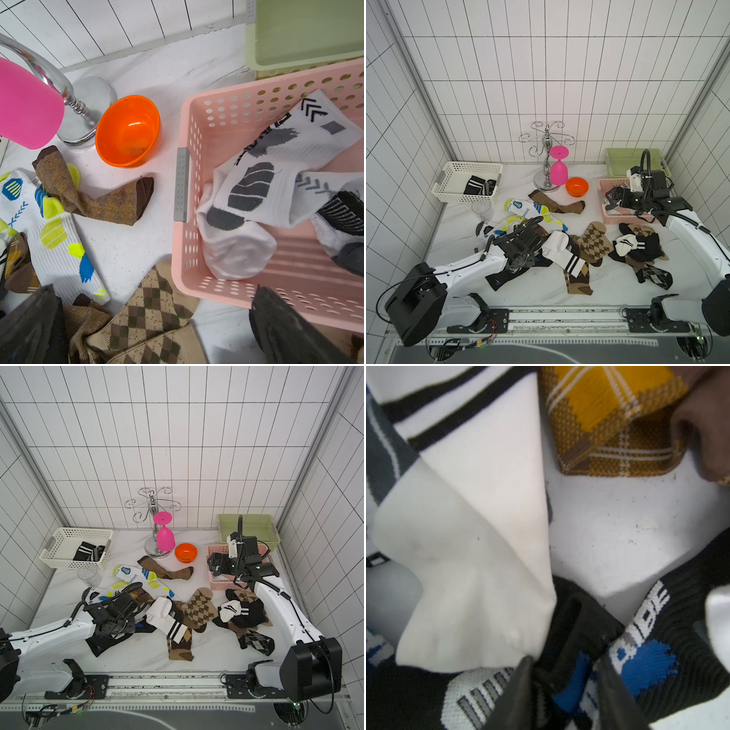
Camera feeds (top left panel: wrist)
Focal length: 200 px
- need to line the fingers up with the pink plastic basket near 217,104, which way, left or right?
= right
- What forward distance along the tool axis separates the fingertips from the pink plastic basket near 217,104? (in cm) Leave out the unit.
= 20.6
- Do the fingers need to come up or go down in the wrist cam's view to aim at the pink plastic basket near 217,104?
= up
